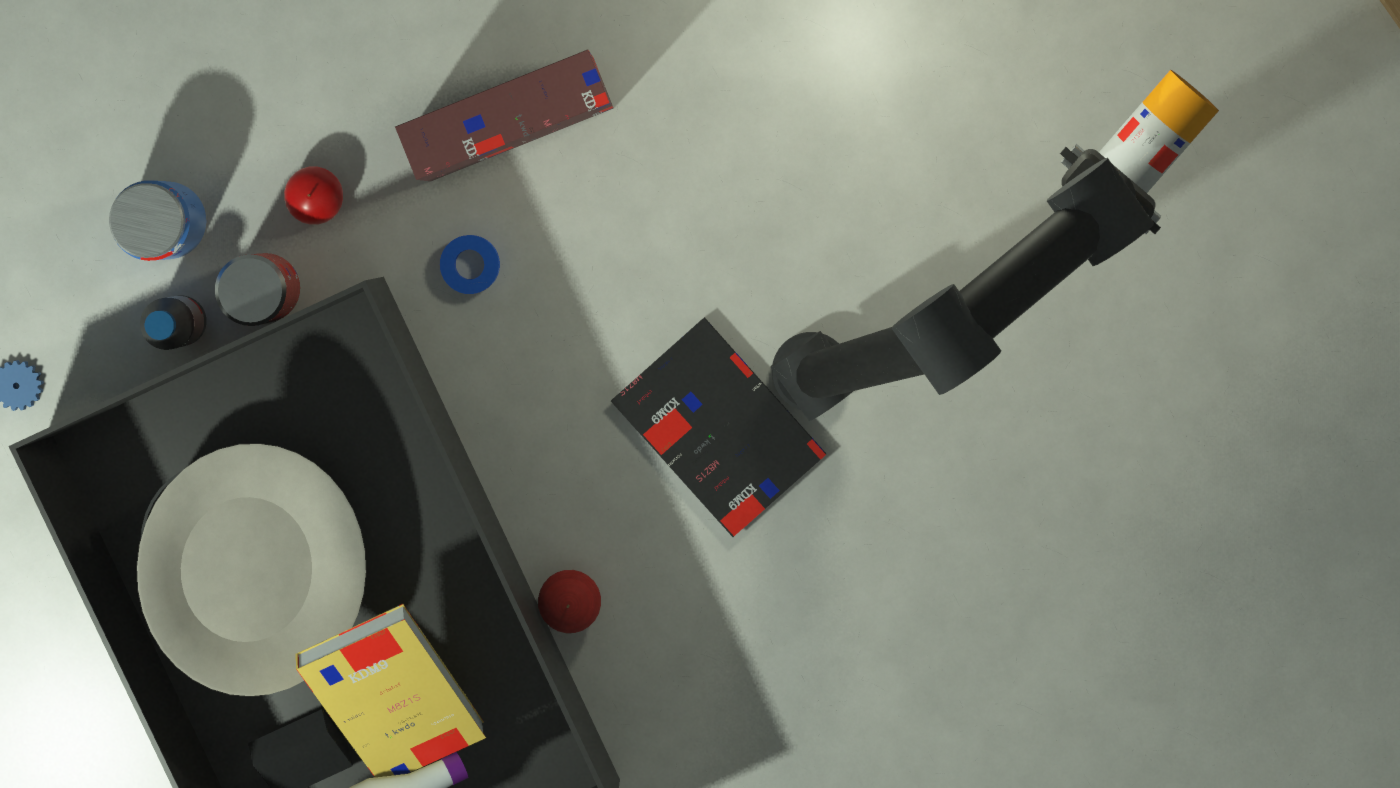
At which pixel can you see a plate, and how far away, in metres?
(249, 567), 2.871 metres

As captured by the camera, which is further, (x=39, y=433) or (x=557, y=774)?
(x=557, y=774)

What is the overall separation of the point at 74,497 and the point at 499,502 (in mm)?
451

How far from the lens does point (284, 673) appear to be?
113.20 inches

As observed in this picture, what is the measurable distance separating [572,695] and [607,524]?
191 millimetres

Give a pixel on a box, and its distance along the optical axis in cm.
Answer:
(301, 753), 296.3 cm

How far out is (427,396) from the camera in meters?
2.893

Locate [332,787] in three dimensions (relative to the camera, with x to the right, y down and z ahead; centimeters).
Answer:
(-39.8, 42.6, 302.5)

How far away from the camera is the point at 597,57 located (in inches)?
117.26

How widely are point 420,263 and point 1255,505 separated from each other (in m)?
0.935

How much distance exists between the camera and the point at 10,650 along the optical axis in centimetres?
301.8

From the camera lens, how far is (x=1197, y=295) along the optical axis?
2.996 metres

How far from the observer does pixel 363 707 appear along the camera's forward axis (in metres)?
2.844

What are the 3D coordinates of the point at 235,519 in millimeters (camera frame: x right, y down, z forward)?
(-476, 129, 2864)

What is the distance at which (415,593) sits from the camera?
3.012m

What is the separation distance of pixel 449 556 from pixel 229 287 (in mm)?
379

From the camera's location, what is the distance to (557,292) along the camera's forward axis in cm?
299.4

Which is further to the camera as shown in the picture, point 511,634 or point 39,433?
point 511,634
